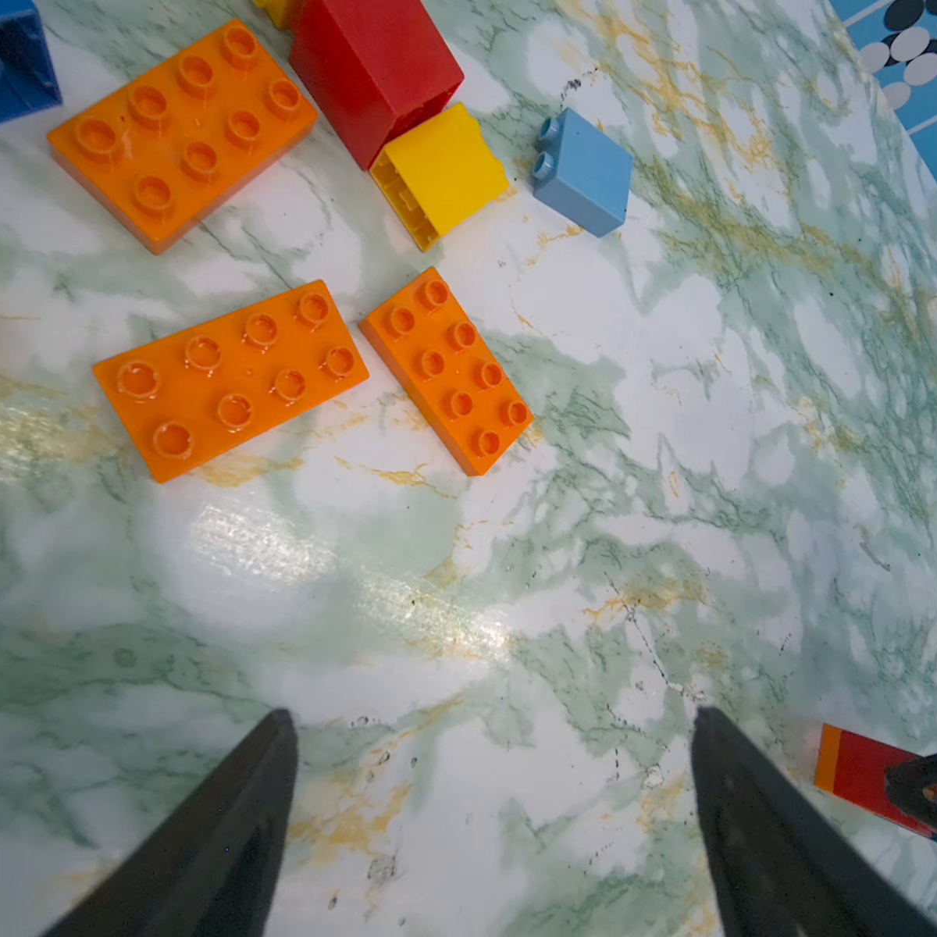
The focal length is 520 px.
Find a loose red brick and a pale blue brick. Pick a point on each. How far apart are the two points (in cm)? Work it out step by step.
Loose red brick: at (373, 69), depth ≈ 15.3 cm
Pale blue brick: at (582, 169), depth ≈ 21.6 cm
Difference across the image ≈ 7.3 cm
Depth difference = 21.6 − 15.3 = 6.3 cm
Straight-line distance = √(difference across the image² + depth difference²) = √(7.3² + 6.3²) = 9.6 cm
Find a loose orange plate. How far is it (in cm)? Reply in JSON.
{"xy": [230, 378], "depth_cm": 14.7}
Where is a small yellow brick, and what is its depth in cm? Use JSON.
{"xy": [439, 173], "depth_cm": 18.0}
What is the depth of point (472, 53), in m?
0.211
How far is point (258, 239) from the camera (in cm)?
16.2
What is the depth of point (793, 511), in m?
0.304
